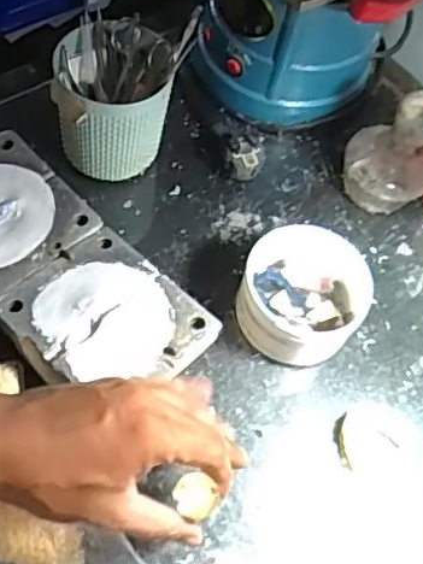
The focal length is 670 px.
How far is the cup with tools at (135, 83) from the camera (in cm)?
58.6
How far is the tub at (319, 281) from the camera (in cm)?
52.8
